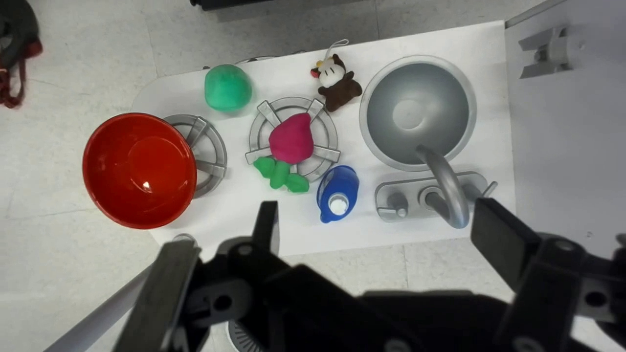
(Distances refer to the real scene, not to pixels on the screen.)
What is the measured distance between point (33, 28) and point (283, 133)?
905 mm

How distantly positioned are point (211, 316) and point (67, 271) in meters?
1.237

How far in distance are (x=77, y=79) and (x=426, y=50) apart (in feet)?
3.120

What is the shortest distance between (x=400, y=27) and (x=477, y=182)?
0.547m

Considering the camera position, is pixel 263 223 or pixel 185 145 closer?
pixel 263 223

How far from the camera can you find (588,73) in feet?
1.124

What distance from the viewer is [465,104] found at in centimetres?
51.0

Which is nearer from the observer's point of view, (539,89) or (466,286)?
(539,89)

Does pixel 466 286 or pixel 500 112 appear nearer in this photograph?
pixel 500 112

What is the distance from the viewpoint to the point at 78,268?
1086mm

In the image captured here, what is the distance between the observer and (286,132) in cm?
47.5

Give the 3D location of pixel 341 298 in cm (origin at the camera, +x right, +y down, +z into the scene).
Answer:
(0.6, 2.9, 8.6)

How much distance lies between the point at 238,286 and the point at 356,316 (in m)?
0.047

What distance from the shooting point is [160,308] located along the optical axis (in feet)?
0.290

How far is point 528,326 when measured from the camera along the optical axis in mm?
74

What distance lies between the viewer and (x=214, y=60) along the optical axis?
3.144 ft

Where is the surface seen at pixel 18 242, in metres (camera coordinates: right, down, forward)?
(-0.898, 0.199, 1.093)

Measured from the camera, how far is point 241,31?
94.1cm

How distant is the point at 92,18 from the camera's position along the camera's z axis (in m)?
0.962

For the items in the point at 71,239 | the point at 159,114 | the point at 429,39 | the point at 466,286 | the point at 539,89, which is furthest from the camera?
the point at 71,239

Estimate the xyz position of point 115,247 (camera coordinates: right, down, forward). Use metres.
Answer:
(-0.591, 0.208, 1.066)

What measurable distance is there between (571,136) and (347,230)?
0.994ft

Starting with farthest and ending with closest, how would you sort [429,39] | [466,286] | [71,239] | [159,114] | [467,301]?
[71,239]
[466,286]
[159,114]
[429,39]
[467,301]
